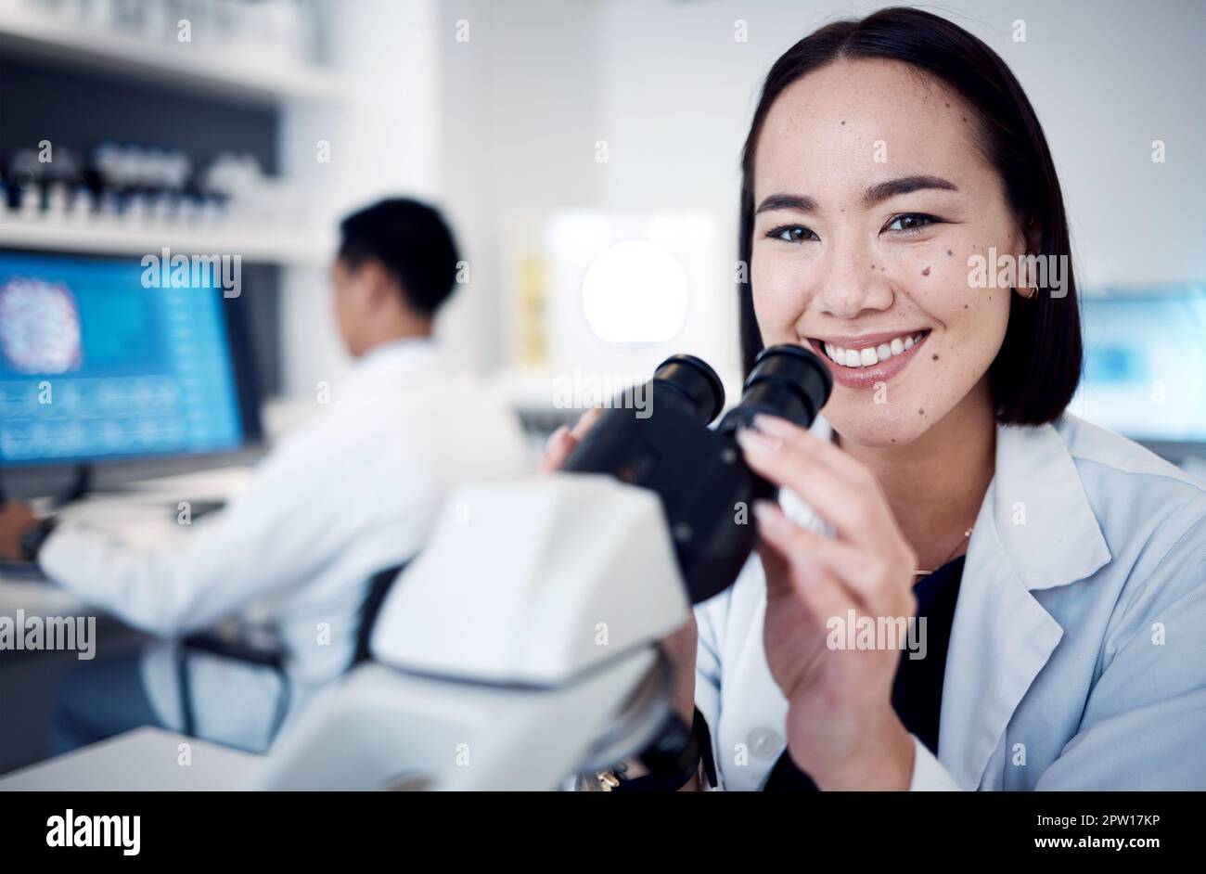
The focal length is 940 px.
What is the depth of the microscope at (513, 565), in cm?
28.3
